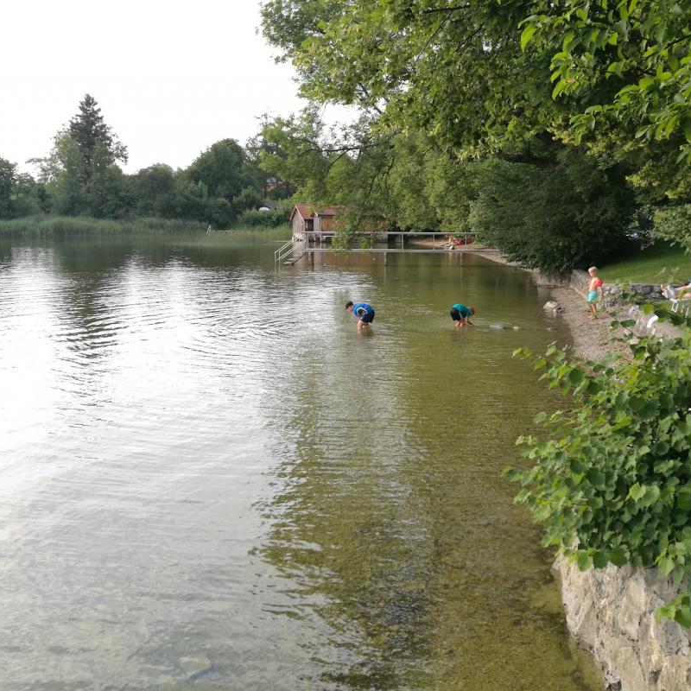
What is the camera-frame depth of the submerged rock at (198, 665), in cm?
549.2
